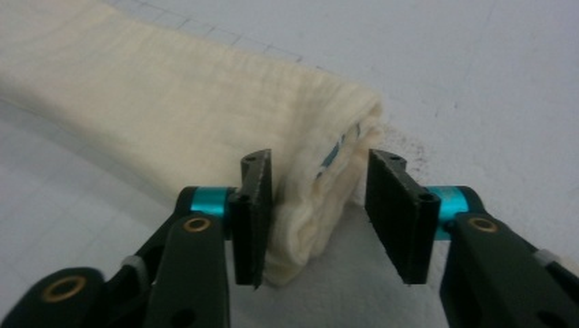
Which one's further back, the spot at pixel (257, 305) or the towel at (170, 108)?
The towel at (170, 108).
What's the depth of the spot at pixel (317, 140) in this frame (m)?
Approximately 0.091 m.
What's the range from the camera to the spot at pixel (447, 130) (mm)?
Approximately 122 mm.
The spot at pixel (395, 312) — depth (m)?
Approximately 0.090 m.
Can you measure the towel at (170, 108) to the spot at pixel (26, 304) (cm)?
Approximately 8.3 cm.
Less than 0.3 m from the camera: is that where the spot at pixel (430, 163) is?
Yes.
